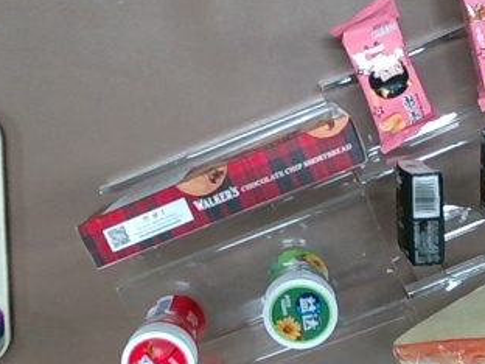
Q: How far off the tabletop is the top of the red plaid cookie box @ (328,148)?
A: ~0.111 metres
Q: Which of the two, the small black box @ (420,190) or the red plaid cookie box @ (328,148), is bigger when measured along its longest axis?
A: the red plaid cookie box
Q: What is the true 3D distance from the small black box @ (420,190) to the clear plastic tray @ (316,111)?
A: ~0.163 metres
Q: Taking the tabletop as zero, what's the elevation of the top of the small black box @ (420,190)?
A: ~0.142 metres
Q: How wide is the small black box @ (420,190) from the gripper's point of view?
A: ~0.034 metres
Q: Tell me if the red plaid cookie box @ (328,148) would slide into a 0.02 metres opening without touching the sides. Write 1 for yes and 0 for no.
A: 0
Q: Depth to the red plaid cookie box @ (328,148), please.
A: ~0.472 metres
